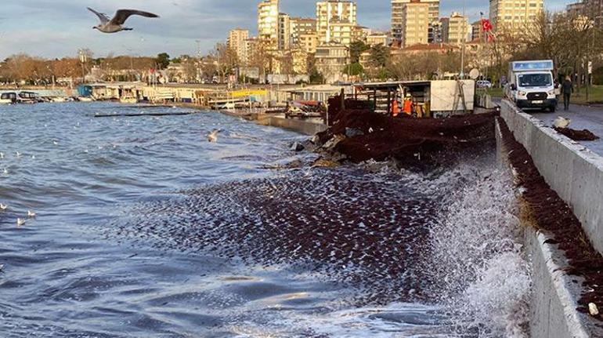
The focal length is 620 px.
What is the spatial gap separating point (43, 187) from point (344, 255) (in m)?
16.4

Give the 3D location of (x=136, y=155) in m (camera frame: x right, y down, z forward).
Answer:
(-10.16, -0.82, 38.38)

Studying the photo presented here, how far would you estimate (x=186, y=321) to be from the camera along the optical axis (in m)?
9.02

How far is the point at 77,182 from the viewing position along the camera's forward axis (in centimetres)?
2636

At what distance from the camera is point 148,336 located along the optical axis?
8.52m

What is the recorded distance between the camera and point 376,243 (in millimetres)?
13102

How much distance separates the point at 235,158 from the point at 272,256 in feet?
74.4

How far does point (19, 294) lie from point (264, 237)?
5.32m

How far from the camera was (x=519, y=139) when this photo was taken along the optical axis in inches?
649

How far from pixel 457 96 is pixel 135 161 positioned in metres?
19.7

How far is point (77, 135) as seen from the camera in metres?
59.3

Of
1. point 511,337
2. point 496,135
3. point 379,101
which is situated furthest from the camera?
point 379,101

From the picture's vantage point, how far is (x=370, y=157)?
26438 mm

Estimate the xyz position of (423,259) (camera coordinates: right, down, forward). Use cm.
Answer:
(227, 170, 1162)

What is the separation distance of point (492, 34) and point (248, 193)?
1959 inches

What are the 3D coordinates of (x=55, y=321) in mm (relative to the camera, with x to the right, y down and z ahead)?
(-3627, 2256, 9195)

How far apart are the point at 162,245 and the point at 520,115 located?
404 inches

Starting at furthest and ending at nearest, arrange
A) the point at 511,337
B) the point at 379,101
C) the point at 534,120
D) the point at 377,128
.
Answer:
the point at 379,101
the point at 377,128
the point at 534,120
the point at 511,337

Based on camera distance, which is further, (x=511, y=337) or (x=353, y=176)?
(x=353, y=176)

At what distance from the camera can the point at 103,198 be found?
22.3m

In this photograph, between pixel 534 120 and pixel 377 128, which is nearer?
pixel 534 120

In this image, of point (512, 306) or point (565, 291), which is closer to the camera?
point (565, 291)

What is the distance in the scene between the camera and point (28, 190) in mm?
23500
